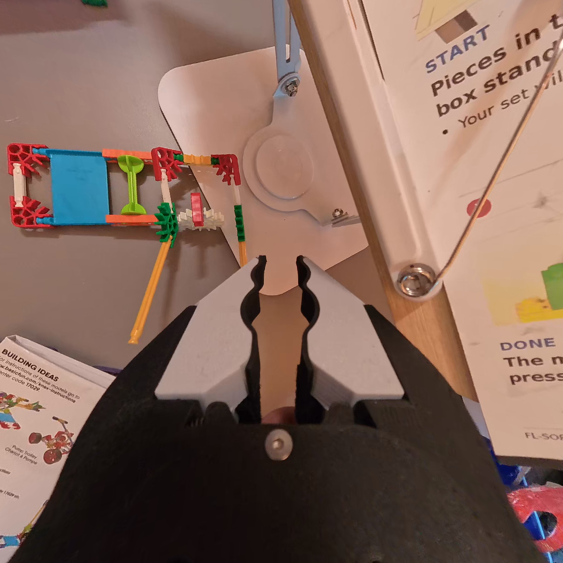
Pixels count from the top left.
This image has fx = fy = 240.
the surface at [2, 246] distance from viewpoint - 18 cm.
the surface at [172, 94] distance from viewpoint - 21 cm.
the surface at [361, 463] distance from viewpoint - 5 cm.
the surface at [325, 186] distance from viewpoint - 26 cm.
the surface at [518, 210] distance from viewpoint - 8 cm.
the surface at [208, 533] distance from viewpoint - 4 cm.
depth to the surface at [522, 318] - 9 cm.
